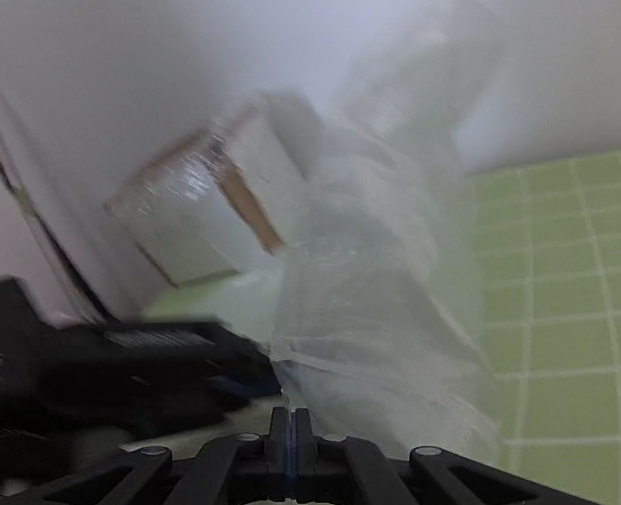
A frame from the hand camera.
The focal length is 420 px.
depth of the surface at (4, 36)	51.9 cm
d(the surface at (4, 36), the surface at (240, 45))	44.6 cm
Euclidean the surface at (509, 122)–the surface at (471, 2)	12.6 cm
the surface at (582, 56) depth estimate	31.9 cm
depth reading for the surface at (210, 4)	42.0 cm
